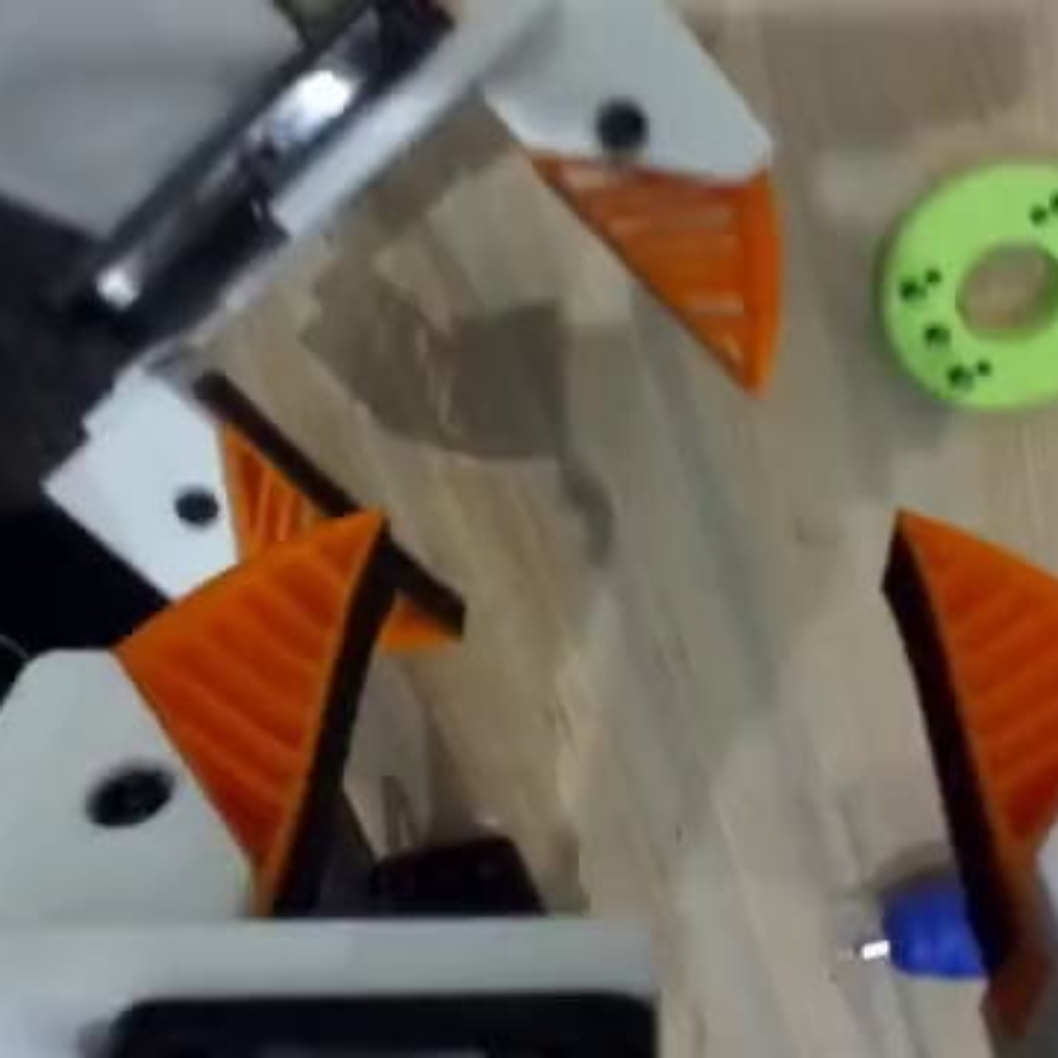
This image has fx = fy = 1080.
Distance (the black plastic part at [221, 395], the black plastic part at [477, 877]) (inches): 12.0
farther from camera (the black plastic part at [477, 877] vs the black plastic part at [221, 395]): black plastic part at [477, 877]
